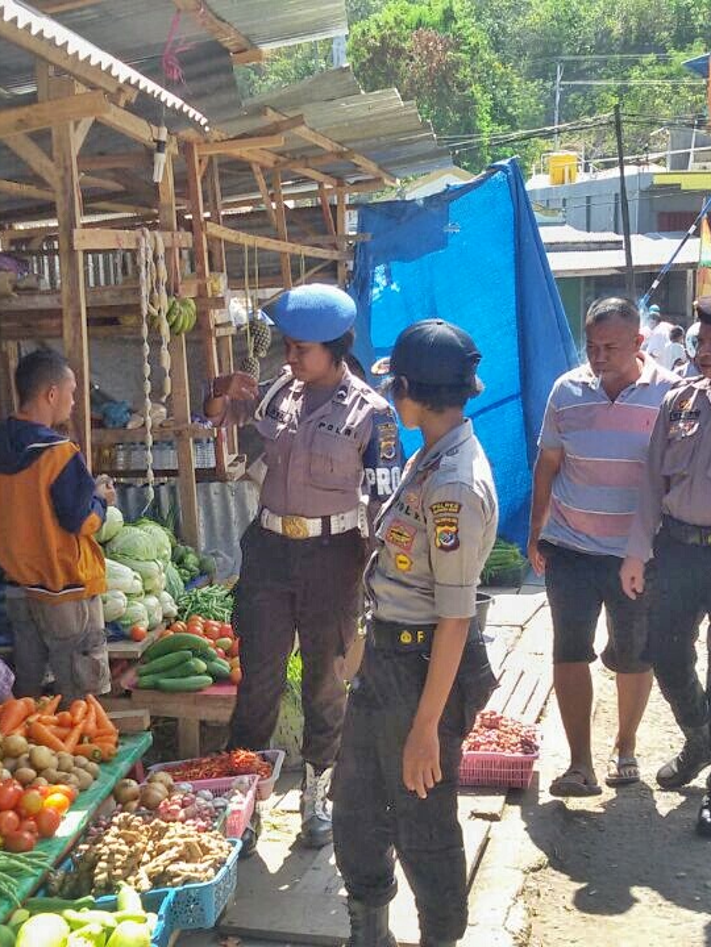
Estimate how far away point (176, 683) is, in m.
5.672
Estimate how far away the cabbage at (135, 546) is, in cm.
657.8
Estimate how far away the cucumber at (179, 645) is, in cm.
592.2
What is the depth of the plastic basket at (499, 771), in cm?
551.6
